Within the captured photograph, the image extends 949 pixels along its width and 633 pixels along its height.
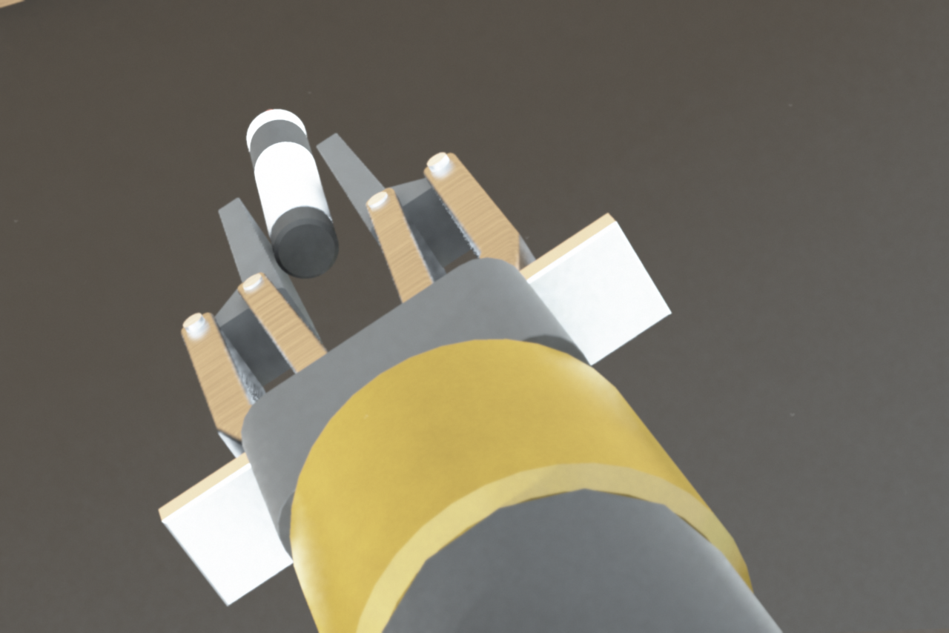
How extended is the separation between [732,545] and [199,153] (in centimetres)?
206.8

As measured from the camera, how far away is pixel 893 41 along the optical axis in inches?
99.24

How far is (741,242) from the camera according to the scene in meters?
2.235

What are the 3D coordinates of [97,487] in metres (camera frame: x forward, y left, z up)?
(1.983, 0.317, -0.144)

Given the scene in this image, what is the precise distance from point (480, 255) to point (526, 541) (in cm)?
13.0

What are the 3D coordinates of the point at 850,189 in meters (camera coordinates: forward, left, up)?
(2.300, -0.366, 0.124)

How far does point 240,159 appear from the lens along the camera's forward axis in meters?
2.378

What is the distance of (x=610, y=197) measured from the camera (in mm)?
2302

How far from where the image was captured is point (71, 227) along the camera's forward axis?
90.20 inches

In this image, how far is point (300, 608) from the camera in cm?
185.9

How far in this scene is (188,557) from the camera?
191.0cm

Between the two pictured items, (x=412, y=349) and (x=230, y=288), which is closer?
(x=412, y=349)

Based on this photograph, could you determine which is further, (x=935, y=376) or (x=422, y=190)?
(x=935, y=376)

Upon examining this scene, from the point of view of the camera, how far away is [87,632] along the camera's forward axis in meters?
1.845

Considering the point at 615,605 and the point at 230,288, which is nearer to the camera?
the point at 615,605

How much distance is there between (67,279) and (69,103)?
12.49 inches

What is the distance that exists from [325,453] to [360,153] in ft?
6.591
